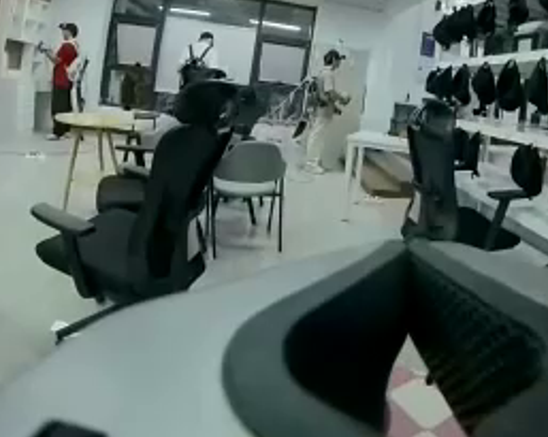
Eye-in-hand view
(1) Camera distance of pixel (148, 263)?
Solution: Pixel (148, 263) sits about 117.2 cm away.
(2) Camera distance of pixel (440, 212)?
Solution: Pixel (440, 212) sits about 147.6 cm away.
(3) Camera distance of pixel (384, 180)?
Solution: Pixel (384, 180) sits about 373.4 cm away.
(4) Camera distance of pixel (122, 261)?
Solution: Pixel (122, 261) sits about 125.0 cm away.
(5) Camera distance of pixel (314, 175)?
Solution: Pixel (314, 175) sits about 417.0 cm away.
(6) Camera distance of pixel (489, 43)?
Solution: Pixel (489, 43) sits about 153.3 cm away.
